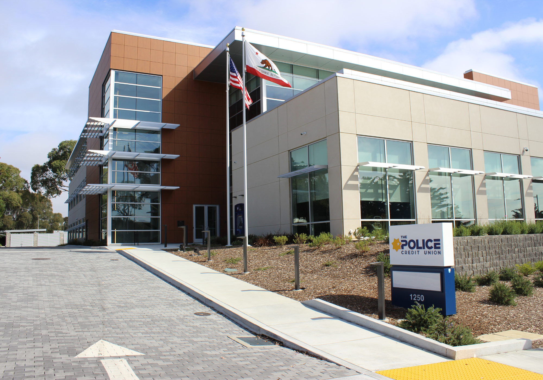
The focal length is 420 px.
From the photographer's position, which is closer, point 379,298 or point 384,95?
point 379,298

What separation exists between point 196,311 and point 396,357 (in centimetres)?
443

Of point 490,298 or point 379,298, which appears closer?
point 379,298

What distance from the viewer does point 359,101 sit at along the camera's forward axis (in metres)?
18.0

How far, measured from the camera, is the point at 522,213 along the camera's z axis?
21.9 m

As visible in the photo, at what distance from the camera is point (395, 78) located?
31234 millimetres

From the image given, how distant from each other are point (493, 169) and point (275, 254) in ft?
43.6

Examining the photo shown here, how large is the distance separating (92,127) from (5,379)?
88.7 ft

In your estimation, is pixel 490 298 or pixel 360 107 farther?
pixel 360 107

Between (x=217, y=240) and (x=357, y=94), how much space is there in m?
11.2

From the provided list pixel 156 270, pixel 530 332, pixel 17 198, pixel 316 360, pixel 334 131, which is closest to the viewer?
pixel 316 360

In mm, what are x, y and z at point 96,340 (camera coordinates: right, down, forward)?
(-2678, 2311, 6410)

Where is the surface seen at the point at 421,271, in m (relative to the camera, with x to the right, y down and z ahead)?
(3.06, 1.65, 8.51)

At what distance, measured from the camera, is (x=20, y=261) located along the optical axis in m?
15.7

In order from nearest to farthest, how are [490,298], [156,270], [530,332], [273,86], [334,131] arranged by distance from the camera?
1. [530,332]
2. [490,298]
3. [156,270]
4. [334,131]
5. [273,86]

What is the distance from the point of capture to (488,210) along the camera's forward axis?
68.4 feet

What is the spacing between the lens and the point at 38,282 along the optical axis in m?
11.2

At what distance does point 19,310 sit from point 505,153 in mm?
22559

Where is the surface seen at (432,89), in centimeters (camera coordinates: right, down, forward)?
(791, -494, 2061)

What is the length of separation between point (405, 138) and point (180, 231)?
712 inches

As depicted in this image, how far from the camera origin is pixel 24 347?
19.2ft

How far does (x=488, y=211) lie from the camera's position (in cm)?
2086

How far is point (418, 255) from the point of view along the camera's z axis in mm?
8594
